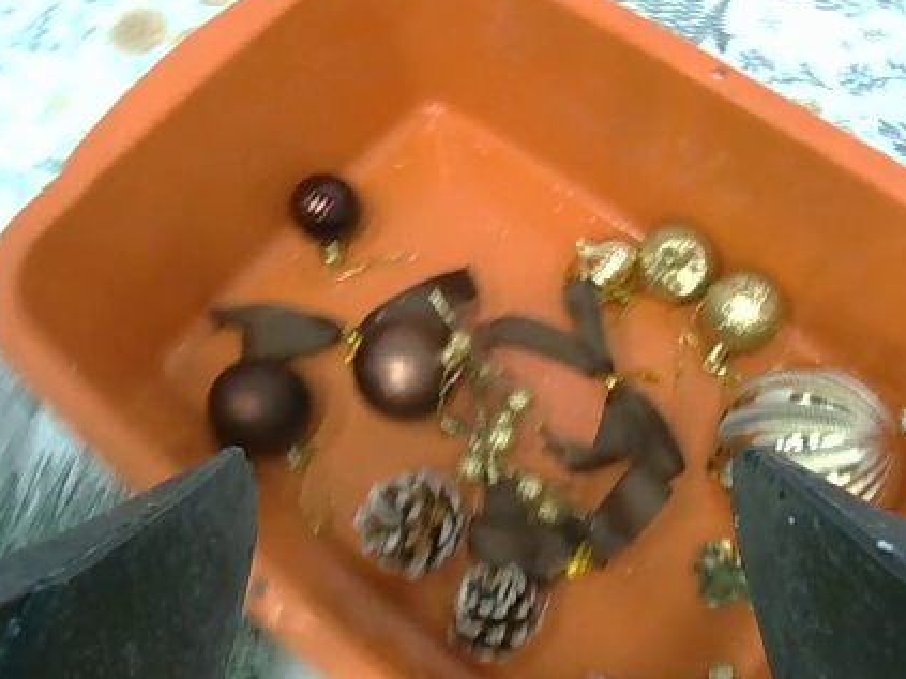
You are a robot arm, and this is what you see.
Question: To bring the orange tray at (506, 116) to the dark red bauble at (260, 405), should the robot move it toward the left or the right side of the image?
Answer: Left.

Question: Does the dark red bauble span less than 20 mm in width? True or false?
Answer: False.

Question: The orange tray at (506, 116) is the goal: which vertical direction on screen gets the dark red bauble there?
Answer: Up.

